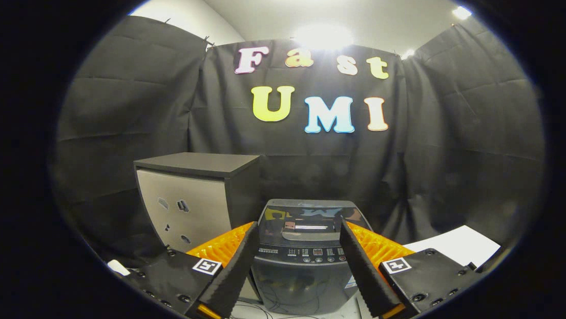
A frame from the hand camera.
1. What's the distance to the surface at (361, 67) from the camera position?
107.3 cm.
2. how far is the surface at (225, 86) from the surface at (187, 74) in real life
36.3 cm.
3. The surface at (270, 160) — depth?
118.4 cm.
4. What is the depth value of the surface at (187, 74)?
98.7 cm.
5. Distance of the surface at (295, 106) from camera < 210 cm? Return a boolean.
True
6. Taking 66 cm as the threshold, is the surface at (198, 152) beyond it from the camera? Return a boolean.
True
